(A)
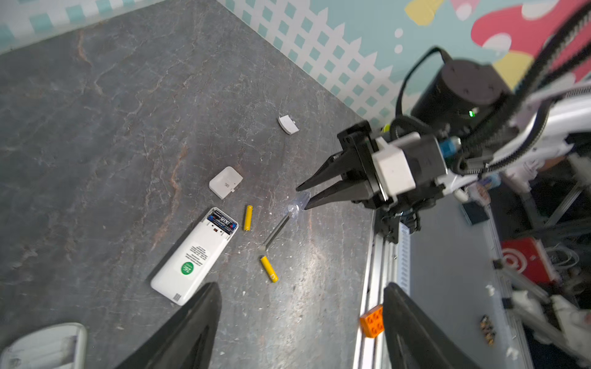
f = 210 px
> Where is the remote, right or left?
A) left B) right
A
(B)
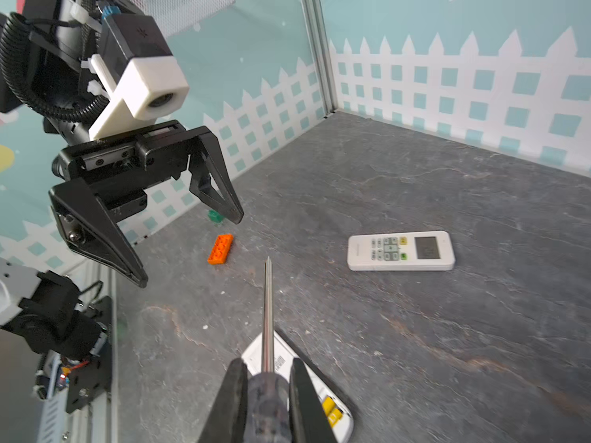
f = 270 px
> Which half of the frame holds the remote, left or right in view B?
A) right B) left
A
